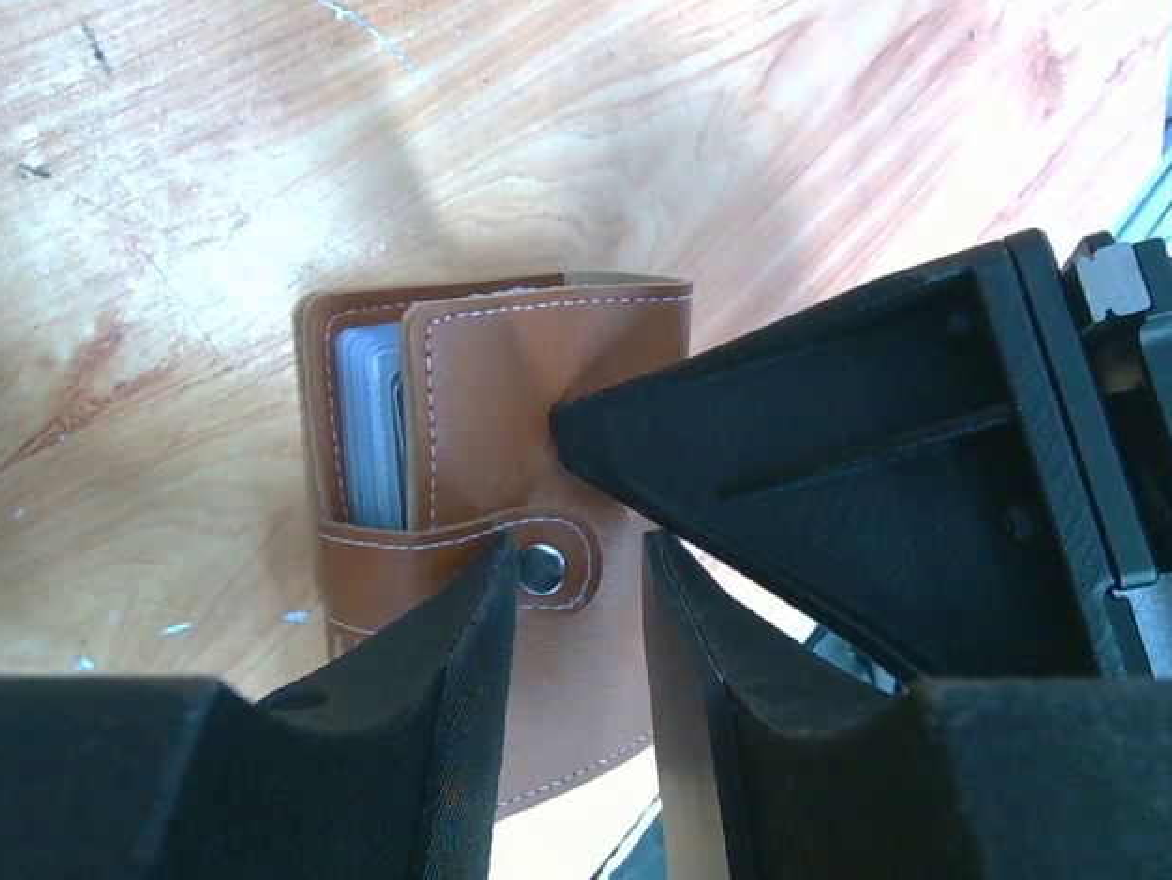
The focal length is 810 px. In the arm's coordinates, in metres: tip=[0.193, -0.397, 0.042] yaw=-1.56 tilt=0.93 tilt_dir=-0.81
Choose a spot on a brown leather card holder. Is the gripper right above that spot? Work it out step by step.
Brown leather card holder: at (521, 345)
Where the gripper would land: (583, 539)
Offset right in the image ≈ -0.008 m
Offset up in the image ≈ 0.036 m
Image right, in the arm's axes = (cos(yaw), sin(yaw)) = (cos(-1.56), sin(-1.56)) = (0.011, -1.000)
Image up, in the arm's axes = (-sin(yaw), cos(yaw)) = (1.000, 0.011)
Move = offset right · image right + offset up · image up = -0.008 · (0.011, -1.000) + 0.036 · (1.000, 0.011) = (0.036, 0.008) m
New position = tip + move = (0.193, -0.397) + (0.036, 0.008) = (0.229, -0.389) m
Distance to move = √(0.036² + 0.008²) = 0.037 m
Lined up (within 0.02 m)? 0.037 ≥ 0.02, so no
